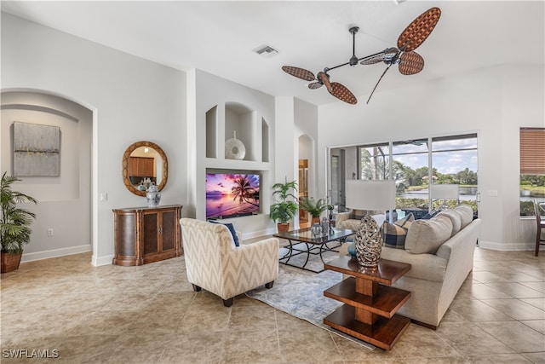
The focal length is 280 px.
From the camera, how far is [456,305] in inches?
109

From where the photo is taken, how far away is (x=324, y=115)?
7.62m

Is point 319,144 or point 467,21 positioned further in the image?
point 319,144

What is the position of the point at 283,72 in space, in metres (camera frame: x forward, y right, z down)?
(5.34, 0.20, -2.09)

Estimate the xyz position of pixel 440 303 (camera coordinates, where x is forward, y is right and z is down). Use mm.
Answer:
(2342, 1418, 1027)

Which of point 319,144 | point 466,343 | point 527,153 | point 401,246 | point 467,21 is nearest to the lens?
point 466,343

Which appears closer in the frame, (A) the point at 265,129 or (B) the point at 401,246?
(B) the point at 401,246

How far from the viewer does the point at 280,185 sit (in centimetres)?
650

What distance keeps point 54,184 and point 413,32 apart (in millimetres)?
5692

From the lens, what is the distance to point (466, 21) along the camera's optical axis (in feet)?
11.9

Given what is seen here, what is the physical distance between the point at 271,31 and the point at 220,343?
377 centimetres

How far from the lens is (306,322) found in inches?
96.6

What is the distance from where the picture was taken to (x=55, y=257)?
461 centimetres

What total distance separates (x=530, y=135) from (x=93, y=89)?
7508mm

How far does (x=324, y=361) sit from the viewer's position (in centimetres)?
194

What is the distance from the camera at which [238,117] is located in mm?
6766

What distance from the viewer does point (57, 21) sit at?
370 centimetres

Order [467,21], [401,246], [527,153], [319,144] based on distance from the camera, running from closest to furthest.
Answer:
[401,246], [467,21], [527,153], [319,144]

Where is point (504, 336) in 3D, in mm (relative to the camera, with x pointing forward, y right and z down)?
(2232, 1865, 1239)

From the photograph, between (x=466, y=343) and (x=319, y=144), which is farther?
(x=319, y=144)

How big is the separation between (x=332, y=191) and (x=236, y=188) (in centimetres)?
299

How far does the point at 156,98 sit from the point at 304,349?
452cm

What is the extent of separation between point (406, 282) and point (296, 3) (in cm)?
323
